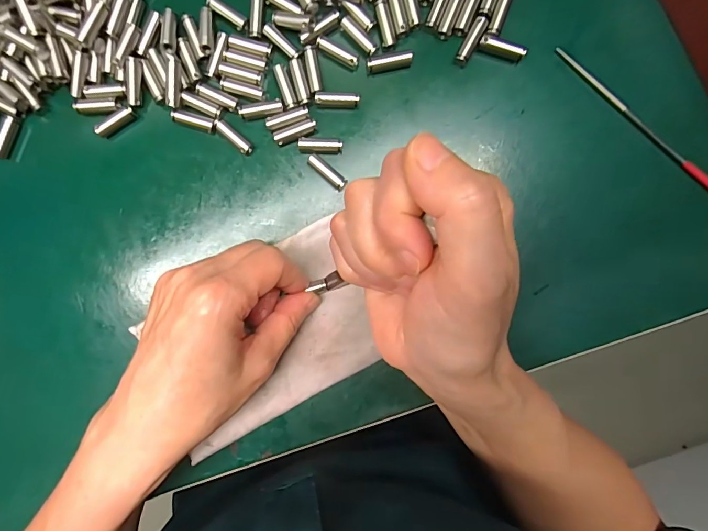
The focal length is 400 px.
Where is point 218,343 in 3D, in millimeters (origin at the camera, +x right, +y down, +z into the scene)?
(-58, 33, 164)

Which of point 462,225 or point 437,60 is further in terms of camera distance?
point 437,60

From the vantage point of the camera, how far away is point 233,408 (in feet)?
0.595

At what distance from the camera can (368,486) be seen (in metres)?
0.179

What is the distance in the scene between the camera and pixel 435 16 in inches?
8.57

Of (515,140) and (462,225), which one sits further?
(515,140)

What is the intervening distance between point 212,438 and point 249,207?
136 millimetres

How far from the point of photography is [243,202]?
22.8 cm

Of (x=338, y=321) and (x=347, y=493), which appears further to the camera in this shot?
(x=338, y=321)

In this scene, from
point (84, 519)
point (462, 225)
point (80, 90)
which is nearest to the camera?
point (462, 225)

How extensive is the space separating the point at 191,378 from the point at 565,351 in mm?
201

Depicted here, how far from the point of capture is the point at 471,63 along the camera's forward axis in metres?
0.224

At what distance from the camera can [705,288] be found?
23.6cm

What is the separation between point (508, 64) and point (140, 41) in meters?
0.205

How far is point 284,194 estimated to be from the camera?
0.228m

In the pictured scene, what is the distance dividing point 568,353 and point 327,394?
0.458 feet

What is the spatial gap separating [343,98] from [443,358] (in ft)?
0.497

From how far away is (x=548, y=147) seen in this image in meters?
0.228

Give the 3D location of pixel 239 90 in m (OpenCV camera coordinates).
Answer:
(-0.065, -0.098, 0.219)

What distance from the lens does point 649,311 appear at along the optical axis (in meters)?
0.237

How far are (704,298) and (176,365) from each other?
0.280m

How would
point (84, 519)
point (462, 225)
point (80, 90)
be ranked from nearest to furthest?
point (462, 225) < point (84, 519) < point (80, 90)

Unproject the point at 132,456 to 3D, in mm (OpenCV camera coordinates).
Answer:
(-94, 81, 162)
